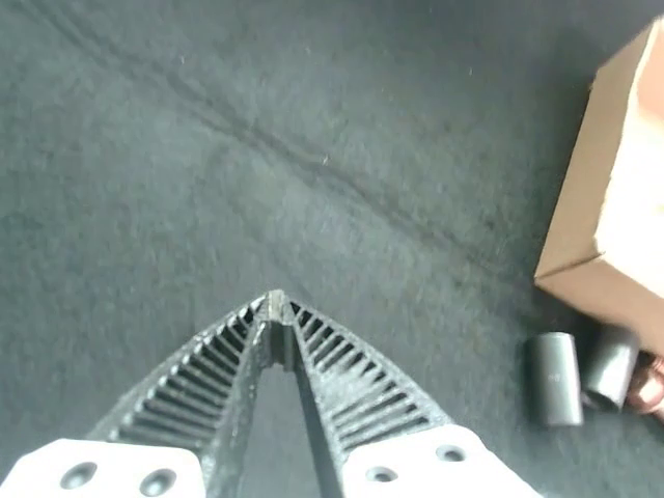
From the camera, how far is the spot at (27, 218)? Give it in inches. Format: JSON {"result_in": 6.0}
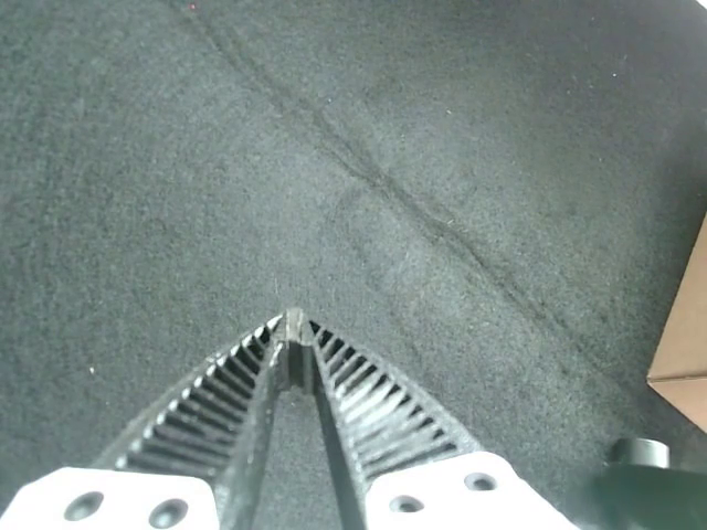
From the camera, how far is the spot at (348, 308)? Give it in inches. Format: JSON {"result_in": 6.9}
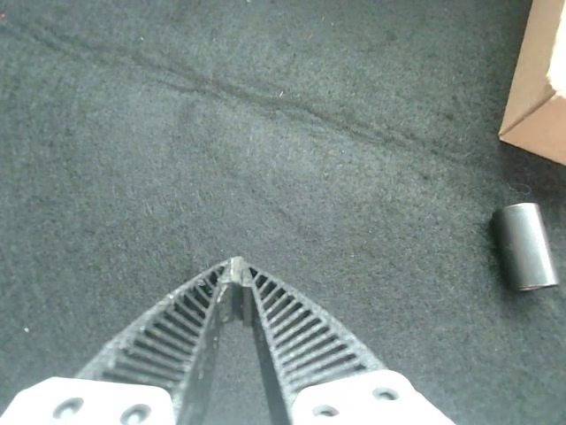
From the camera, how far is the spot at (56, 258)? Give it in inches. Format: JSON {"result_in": 5.9}
